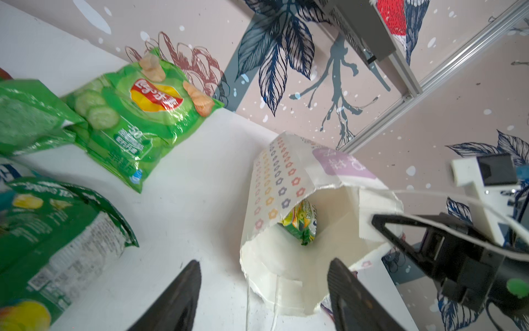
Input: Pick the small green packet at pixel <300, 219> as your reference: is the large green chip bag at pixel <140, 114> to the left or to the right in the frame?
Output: left
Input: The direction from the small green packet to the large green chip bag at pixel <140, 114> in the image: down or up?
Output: up
